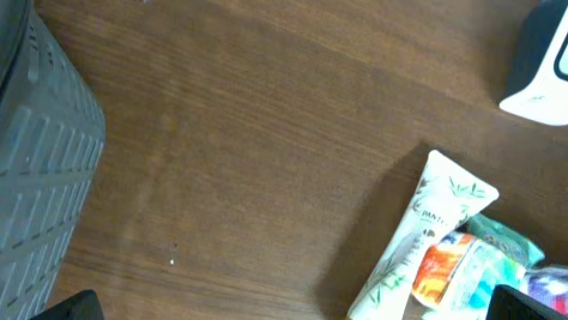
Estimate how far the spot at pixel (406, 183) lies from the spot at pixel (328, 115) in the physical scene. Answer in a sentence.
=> Between the spot at pixel (328, 115) and the spot at pixel (406, 183), the distance is 0.110 m.
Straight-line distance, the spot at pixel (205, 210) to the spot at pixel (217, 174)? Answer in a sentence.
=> The real-world distance between the spot at pixel (205, 210) and the spot at pixel (217, 174) is approximately 0.036 m.
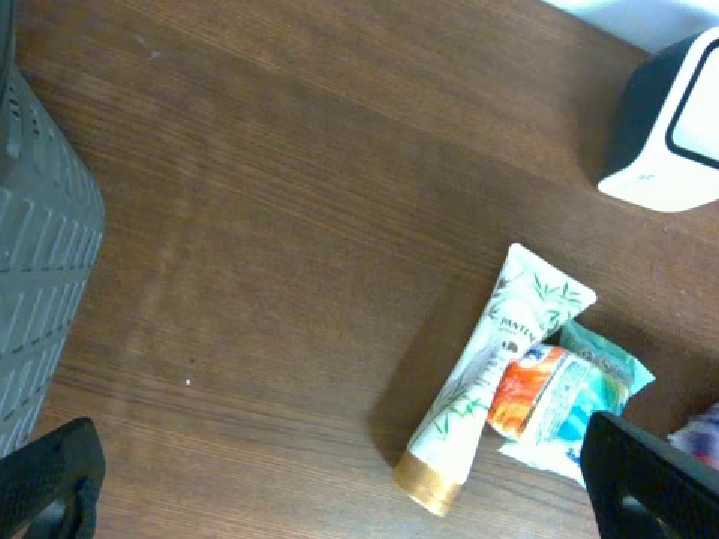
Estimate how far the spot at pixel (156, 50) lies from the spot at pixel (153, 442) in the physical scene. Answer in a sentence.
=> Between the spot at pixel (153, 442) and the spot at pixel (156, 50), the distance is 0.290 m.
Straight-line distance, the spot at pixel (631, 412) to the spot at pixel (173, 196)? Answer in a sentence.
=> The real-world distance between the spot at pixel (631, 412) and the spot at pixel (173, 196) is approximately 0.435 m.
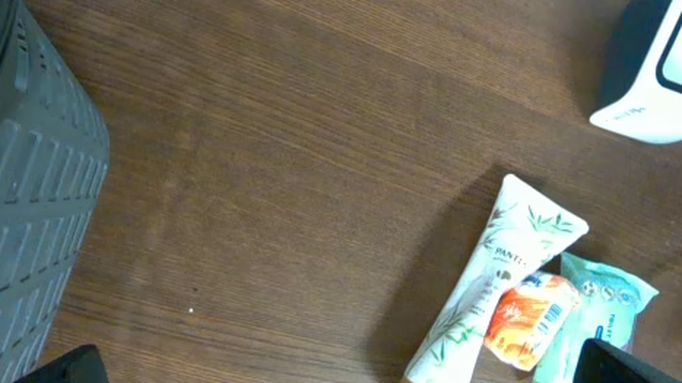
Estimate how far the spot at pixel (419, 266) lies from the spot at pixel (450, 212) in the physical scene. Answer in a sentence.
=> Between the spot at pixel (450, 212) and the spot at pixel (419, 266), the distance is 0.053 m.
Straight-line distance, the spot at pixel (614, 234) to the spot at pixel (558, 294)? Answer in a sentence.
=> The real-world distance between the spot at pixel (614, 234) and the spot at pixel (558, 294) is approximately 0.119 m.
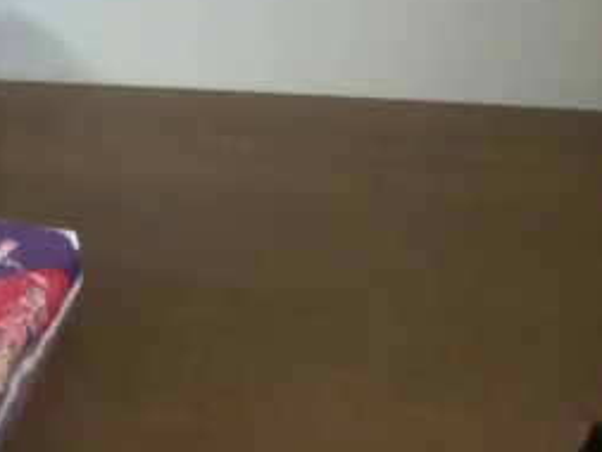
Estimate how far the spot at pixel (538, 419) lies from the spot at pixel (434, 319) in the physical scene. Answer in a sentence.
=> Between the spot at pixel (434, 319) and the spot at pixel (538, 419), the distance is 0.071 m.
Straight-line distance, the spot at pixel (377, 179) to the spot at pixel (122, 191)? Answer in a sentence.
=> The real-world distance between the spot at pixel (377, 179) and the spot at pixel (122, 191) is approximately 0.168 m.
